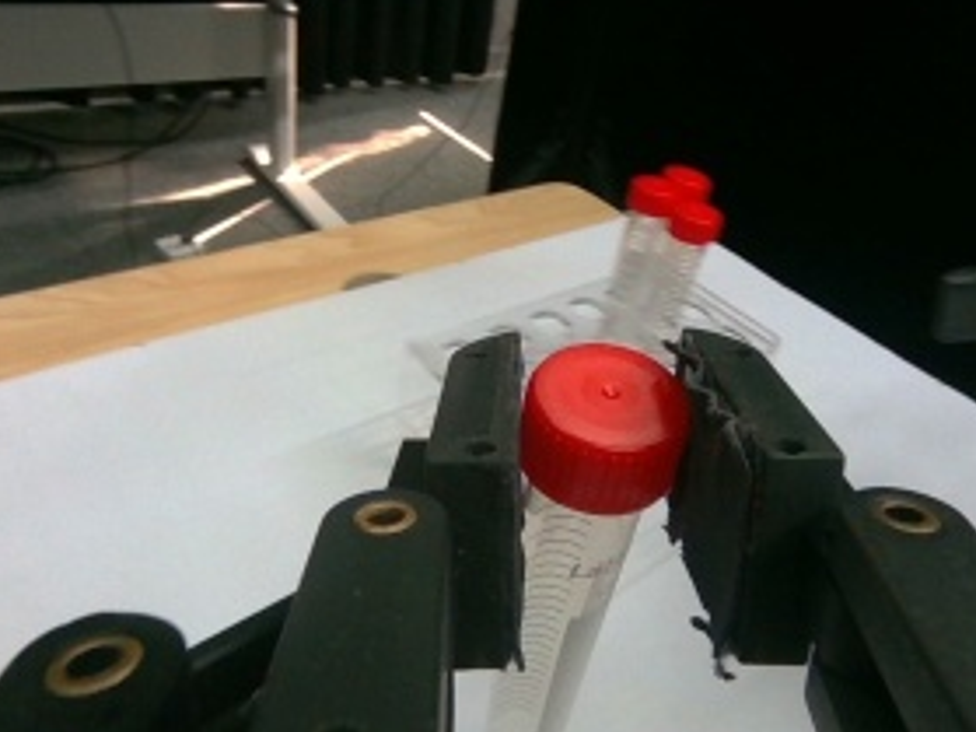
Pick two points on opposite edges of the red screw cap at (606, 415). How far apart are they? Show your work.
Actual span ~ 2.1 cm
Edge pixels: (590, 513), (618, 344)
Span in the image = sqrt((618 - 590)**2 + (513 - 344)**2) = 171 px
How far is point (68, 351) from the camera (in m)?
0.391
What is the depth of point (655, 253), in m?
0.331
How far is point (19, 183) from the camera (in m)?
1.589
